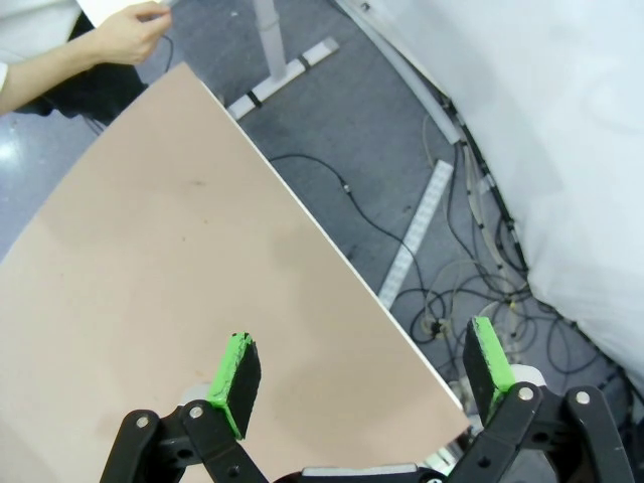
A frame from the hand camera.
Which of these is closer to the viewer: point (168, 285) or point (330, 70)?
point (168, 285)
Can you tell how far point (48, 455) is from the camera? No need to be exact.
362 mm
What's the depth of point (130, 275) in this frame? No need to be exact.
364 mm
